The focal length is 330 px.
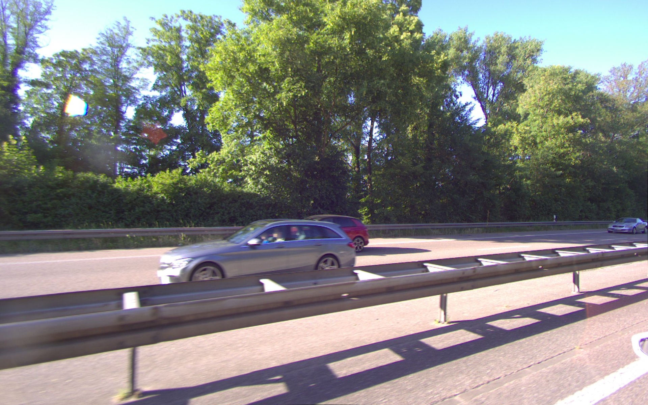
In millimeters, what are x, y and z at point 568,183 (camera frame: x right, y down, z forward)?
(25403, -2162, 34930)

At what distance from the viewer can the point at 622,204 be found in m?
43.1

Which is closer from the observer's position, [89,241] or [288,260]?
[288,260]

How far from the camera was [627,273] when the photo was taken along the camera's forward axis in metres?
8.47

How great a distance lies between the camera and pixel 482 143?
81.2 ft

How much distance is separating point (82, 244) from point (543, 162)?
3660 cm

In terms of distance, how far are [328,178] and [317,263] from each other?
1341 cm

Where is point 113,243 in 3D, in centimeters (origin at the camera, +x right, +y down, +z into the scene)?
(-859, 148, 1337)

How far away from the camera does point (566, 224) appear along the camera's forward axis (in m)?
31.7

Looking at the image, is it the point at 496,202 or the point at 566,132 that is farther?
the point at 566,132

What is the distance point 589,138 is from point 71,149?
50332 millimetres

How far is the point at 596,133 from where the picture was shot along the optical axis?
37.9 m

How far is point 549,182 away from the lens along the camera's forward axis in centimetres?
3304

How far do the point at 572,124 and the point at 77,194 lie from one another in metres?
48.8

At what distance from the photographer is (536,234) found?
71.3 ft

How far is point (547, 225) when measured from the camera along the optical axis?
30.0 metres

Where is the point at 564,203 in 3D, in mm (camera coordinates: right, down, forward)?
(25491, -153, 35637)

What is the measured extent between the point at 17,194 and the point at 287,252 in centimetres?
1374

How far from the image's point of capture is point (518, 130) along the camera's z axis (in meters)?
36.5

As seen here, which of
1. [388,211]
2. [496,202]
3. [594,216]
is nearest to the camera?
[388,211]

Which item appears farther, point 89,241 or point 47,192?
point 47,192

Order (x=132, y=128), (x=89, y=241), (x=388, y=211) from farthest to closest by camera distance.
(x=132, y=128) > (x=388, y=211) > (x=89, y=241)

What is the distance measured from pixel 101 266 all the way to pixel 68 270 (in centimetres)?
72
